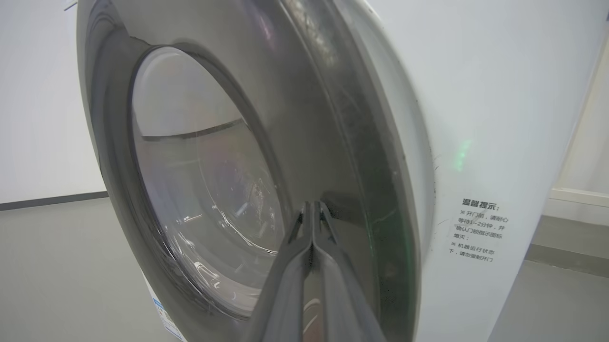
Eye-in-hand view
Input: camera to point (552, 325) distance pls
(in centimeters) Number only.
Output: 53.0
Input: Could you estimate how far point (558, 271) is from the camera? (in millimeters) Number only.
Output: 687
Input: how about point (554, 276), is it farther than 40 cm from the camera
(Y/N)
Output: Y
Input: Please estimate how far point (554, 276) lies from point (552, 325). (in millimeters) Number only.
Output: 223
